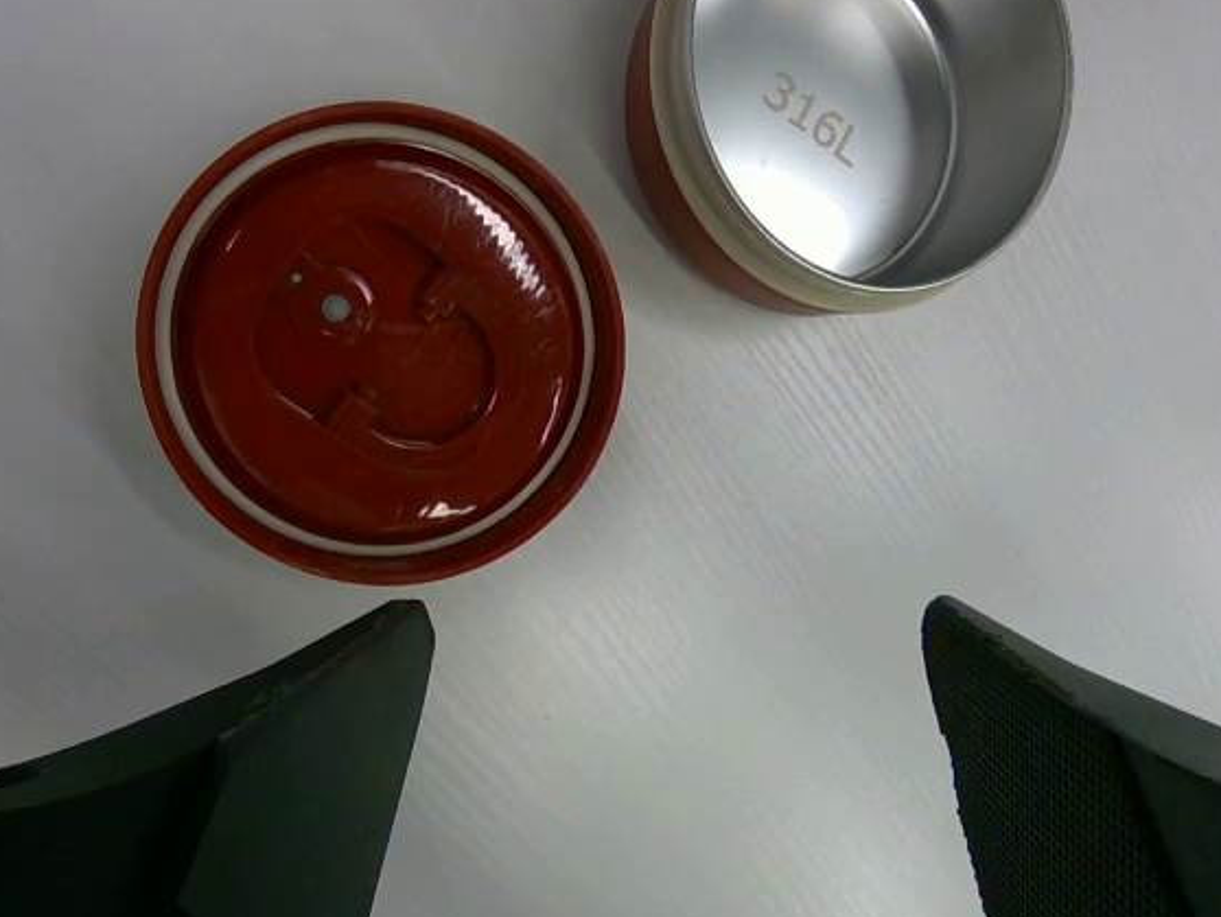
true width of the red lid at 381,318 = 4.5 in.
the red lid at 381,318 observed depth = 8.4 in.
